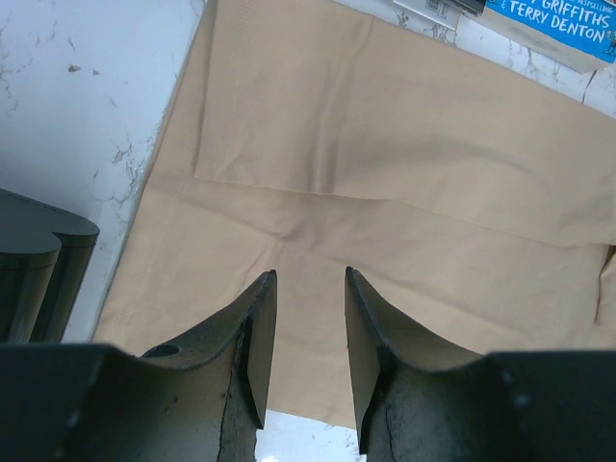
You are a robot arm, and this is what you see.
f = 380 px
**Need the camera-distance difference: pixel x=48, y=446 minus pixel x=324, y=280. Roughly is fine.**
-30cm.

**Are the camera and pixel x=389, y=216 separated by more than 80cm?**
No.

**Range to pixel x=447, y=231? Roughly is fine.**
34cm.

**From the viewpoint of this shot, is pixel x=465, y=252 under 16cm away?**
No.

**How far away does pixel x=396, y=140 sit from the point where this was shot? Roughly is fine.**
32cm.

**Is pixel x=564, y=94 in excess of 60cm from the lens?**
No.

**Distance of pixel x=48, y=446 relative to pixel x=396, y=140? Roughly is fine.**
32cm.

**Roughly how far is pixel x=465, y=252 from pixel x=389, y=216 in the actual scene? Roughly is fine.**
8cm.

